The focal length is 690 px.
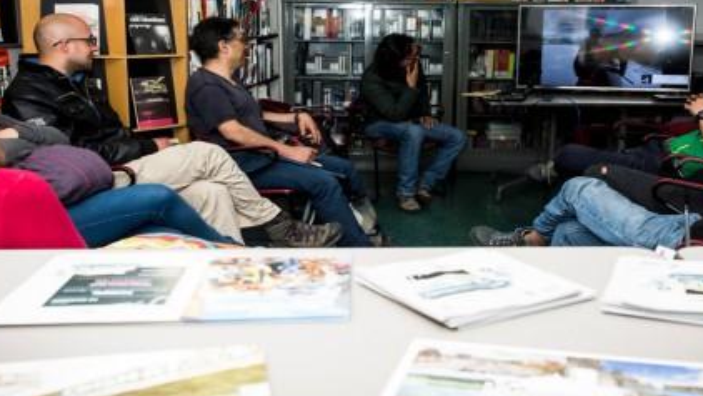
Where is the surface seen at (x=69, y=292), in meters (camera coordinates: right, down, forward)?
(-0.36, 0.12, 0.93)

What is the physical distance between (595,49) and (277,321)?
16.2 feet

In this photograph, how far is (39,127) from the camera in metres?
2.53

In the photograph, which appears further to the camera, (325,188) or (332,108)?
(332,108)

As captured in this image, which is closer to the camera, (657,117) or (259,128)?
(259,128)

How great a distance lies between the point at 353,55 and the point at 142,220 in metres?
3.68

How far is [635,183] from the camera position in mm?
2447

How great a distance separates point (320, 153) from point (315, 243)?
1.02 metres

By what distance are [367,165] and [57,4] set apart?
9.13 ft

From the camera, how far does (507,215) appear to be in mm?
4276

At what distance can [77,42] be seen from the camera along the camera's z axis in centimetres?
293

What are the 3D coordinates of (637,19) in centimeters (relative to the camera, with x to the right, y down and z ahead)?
(218, -137, 507)

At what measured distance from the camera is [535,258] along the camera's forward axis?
41.7 inches

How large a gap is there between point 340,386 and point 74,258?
0.55 meters

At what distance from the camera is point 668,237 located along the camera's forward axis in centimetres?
201

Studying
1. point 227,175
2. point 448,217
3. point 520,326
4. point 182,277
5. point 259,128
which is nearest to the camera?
point 520,326

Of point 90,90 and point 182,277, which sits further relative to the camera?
point 90,90

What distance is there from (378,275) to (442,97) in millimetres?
4708

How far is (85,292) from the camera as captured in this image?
93cm

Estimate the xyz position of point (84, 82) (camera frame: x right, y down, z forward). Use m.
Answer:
(-1.18, -0.51, 3.13)

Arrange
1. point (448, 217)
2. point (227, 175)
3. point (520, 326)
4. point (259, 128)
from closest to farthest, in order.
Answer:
point (520, 326)
point (227, 175)
point (259, 128)
point (448, 217)

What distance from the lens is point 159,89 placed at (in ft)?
11.9

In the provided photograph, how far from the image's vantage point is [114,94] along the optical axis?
3.45 m
